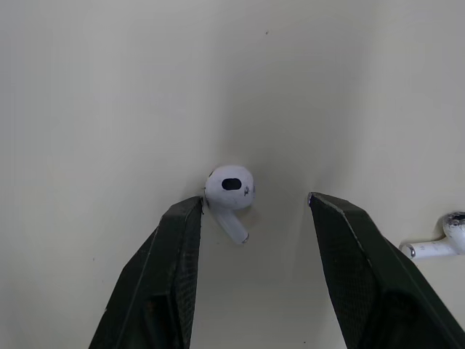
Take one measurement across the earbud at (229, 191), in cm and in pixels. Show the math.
Real span: about 2.5 cm
Endpoints: (226, 232), (232, 166)
Span in pixels = sqrt((232 - 226)^2 + (232 - 166)^2) = 66 px
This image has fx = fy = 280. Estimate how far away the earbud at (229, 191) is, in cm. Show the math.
Depth = focal length * real span / span in pixels = 280 * 2.5 / 66 = 10.6 cm
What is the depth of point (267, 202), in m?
0.104
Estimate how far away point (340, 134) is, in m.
0.100
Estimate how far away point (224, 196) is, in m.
0.098
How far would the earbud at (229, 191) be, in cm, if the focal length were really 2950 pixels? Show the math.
Depth = focal length * real span / span in pixels = 2950 * 2.5 / 66 = 111.7 cm
